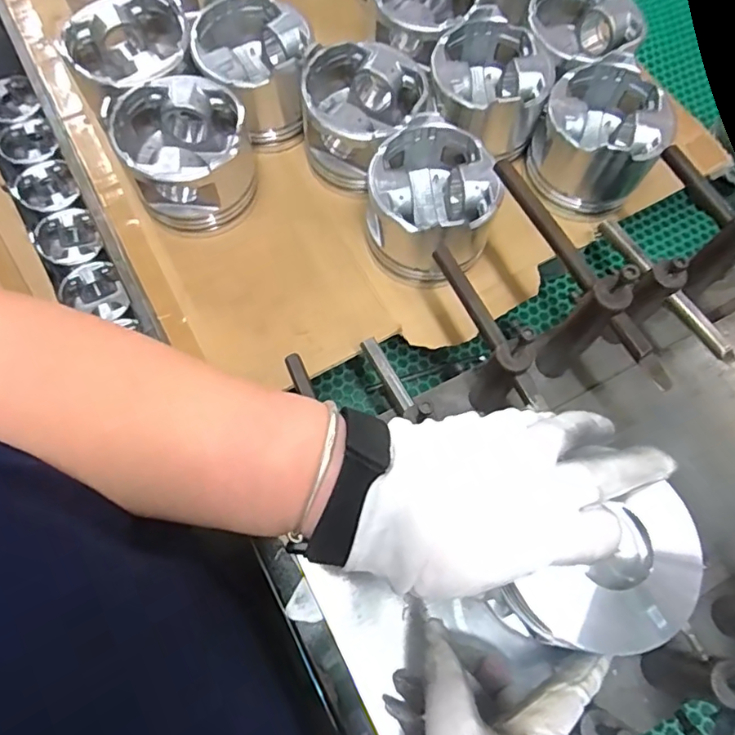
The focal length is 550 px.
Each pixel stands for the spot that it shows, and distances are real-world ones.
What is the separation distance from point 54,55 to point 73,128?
104 mm

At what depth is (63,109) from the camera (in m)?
0.541

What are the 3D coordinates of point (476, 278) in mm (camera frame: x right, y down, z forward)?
(94, -77, 477)

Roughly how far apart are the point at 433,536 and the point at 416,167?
1.105ft

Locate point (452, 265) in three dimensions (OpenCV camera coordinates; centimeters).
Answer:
(5.7, -6.9, 37.1)

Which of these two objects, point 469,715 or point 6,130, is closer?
point 469,715

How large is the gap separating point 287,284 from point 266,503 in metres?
0.261

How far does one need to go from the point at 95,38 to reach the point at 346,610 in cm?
53.6

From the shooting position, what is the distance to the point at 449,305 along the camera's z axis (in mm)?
465

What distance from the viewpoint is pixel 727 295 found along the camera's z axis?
0.462 meters

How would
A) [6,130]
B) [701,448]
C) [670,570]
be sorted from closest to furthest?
[670,570] → [701,448] → [6,130]

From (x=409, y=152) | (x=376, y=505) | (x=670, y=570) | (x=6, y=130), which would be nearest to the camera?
(x=376, y=505)

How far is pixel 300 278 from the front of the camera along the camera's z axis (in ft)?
1.534

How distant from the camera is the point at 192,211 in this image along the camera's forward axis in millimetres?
456

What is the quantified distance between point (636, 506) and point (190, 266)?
0.394m

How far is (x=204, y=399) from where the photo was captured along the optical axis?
0.805 ft

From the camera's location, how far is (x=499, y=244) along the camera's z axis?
482 mm

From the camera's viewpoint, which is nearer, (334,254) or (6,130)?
(334,254)

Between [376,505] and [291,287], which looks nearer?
[376,505]

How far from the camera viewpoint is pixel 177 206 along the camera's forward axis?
1.481 ft

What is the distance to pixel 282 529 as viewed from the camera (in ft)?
0.808

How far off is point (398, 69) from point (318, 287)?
0.646ft

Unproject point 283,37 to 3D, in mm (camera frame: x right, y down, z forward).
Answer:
(-73, -289, 484)
